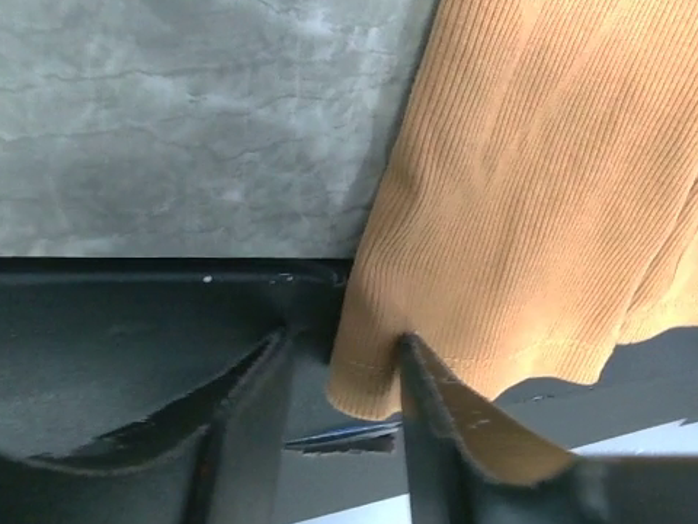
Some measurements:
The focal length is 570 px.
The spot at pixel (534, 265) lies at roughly 148mm from the camera.
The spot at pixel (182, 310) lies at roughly 131mm from the camera.
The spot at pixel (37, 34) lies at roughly 87mm from the camera.
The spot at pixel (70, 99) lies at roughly 95mm from the camera.
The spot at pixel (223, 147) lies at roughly 111mm from the camera.
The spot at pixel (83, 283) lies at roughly 116mm from the camera.
